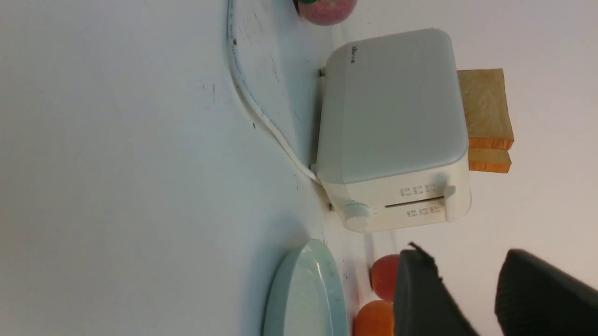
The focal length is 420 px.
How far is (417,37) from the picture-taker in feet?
1.662

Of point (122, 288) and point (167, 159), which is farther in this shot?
point (167, 159)

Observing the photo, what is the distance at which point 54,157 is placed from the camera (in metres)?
0.154

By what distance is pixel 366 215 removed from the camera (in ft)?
1.550

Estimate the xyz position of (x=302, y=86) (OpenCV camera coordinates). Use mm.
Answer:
(1, -97, 470)

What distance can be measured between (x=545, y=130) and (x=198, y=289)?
84.1 centimetres

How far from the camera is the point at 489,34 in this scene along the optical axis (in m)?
0.808

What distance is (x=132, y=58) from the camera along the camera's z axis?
0.202 meters

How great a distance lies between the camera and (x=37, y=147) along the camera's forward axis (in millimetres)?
148

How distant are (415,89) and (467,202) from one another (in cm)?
14.0

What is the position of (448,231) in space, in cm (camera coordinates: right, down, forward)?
(35.0, 13.9, 100.9)

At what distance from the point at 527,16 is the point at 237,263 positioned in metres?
0.771

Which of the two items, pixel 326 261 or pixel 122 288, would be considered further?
pixel 326 261

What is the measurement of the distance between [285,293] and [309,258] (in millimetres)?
101

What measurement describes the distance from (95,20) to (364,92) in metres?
0.333

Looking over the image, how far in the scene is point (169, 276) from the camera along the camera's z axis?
0.210 meters

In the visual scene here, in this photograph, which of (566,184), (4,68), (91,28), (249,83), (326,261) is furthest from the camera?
(566,184)

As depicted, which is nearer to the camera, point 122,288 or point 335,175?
point 122,288

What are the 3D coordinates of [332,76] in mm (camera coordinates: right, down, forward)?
(38, -117, 509)

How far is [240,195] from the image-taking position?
0.293m

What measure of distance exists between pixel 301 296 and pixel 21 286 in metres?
0.267

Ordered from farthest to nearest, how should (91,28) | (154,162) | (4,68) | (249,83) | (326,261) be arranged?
(326,261) → (249,83) → (154,162) → (91,28) → (4,68)

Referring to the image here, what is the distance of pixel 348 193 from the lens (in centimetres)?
45.5
